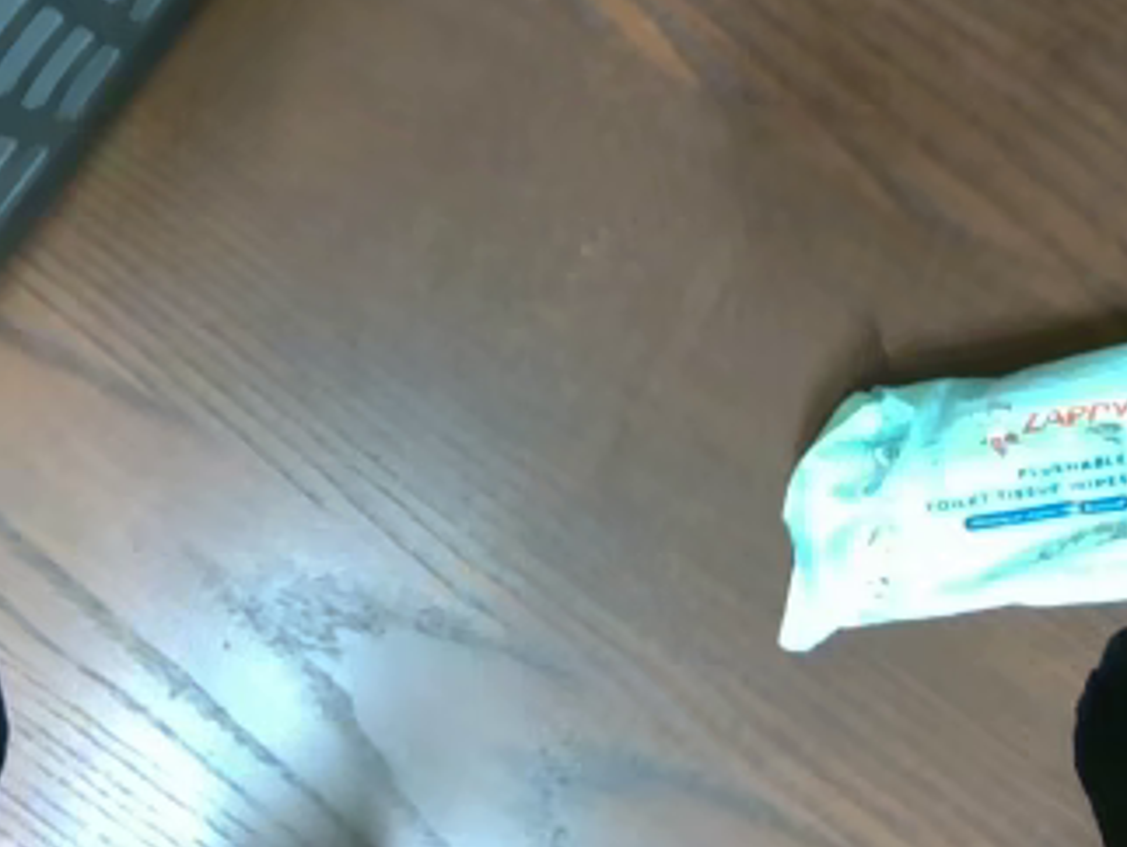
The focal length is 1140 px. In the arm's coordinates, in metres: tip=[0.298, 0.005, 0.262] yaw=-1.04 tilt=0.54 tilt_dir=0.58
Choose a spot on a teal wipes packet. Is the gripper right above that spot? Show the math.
Teal wipes packet: pixel (988, 491)
Going straight down, the gripper lands at: (552, 466)
Offset right in the image ≈ 0.131 m
Offset up in the image ≈ -0.005 m
Image right, in the arm's axes = (cos(yaw), sin(yaw)) = (cos(-1.04), sin(-1.04)) = (0.506, -0.862)
Image up, in the arm's axes = (-sin(yaw), cos(yaw)) = (0.862, 0.506)
Move = offset right × image right + offset up × image up = 0.131 × (0.506, -0.862) + (-0.005) × (0.862, 0.506) = (0.062, -0.115) m
New position = tip + move = (0.298, 0.005) + (0.062, -0.115) = (0.360, -0.110) m
Distance to move = √(0.062² + (-0.115)²) = 0.131 m
Lined up (within 0.02 m)? 0.131 ≥ 0.02, so no
